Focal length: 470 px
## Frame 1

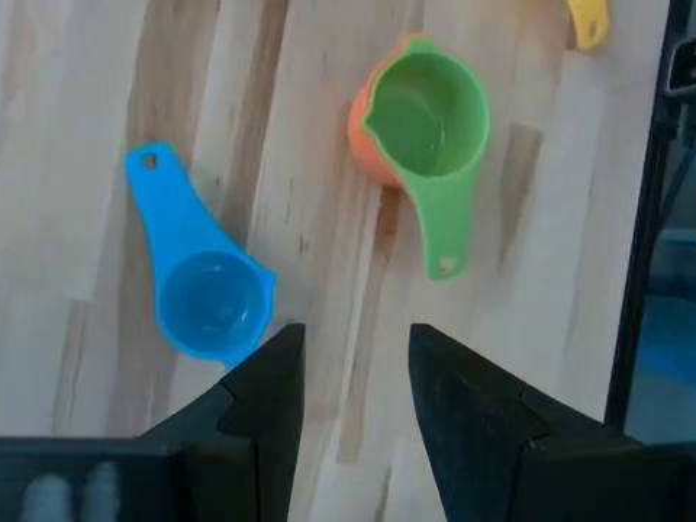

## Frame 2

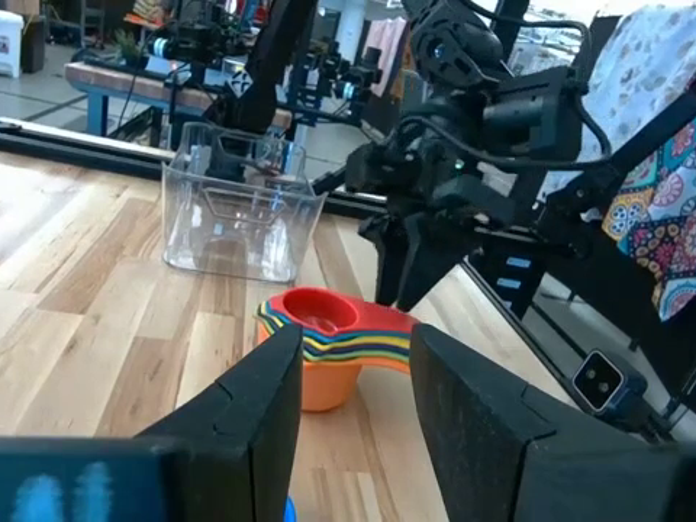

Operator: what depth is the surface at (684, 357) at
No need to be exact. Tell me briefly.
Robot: That's 2318 mm.
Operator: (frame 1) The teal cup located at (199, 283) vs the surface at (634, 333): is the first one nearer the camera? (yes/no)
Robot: yes
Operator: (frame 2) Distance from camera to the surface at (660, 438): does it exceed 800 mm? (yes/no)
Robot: no
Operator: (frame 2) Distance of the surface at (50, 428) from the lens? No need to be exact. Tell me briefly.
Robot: Roughly 272 mm.
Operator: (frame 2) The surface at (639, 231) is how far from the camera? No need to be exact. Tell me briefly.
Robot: The surface at (639, 231) sits about 2651 mm away.
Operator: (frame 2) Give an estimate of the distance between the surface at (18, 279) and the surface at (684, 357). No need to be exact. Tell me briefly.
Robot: Just about 2740 mm.
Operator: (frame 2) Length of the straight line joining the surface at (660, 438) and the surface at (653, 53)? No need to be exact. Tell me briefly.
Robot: Around 2460 mm, point to point.
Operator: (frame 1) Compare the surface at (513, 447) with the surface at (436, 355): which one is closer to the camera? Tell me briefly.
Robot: The surface at (513, 447), it seems.
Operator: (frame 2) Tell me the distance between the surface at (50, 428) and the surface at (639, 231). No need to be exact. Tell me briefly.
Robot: That's roughly 2980 mm.
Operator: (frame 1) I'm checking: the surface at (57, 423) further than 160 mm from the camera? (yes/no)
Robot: yes
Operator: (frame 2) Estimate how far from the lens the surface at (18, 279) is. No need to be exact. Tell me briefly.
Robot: The camera is 393 mm from the surface at (18, 279).
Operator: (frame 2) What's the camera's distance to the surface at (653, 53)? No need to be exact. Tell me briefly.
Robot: 2256 mm, roughly.
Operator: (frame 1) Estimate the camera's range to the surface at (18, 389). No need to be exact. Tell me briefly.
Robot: About 272 mm from the camera.
